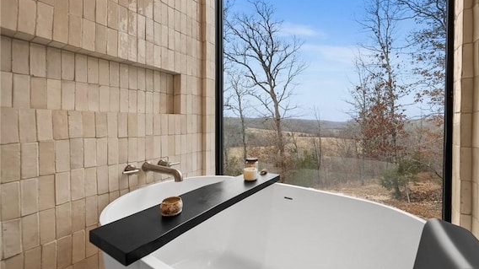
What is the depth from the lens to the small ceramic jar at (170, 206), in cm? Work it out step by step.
Opposite edges: (159, 206), (182, 206)
Physical size across the view ≈ 10.5 cm
Apparent size = 182 − 159 = 23 px
Focal length ≈ 240 px
Depth = focal length × physical size ÷ apparent size = 240 × 10.5 ÷ 23 = 109.6 cm
